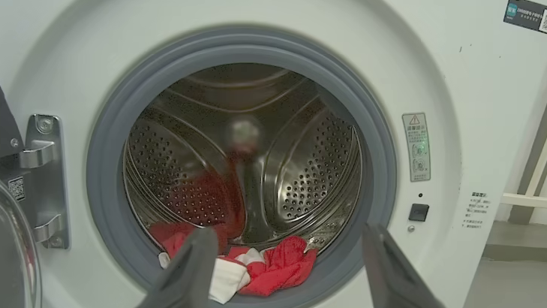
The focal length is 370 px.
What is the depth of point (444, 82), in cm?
36.0
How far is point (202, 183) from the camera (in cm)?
74.4
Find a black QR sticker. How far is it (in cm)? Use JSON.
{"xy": [530, 17], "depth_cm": 35.6}
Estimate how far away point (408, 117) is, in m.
0.382
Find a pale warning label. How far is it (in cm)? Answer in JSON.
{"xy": [415, 147], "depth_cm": 39.5}
